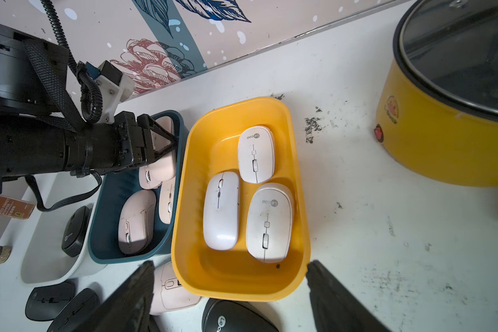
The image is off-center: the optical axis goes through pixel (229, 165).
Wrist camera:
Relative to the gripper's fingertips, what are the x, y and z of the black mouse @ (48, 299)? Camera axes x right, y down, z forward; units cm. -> -32.0, 17.1, 23.1
